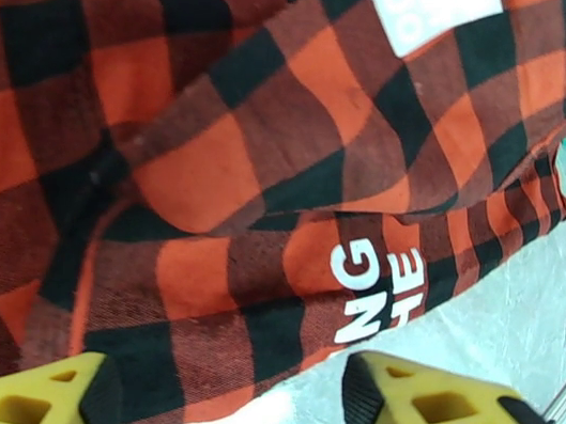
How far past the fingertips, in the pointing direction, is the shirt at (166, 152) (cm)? Close to 9.9 centimeters.
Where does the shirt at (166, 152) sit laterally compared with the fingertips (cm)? 2.8 centimeters left to line up with the shirt at (166, 152).
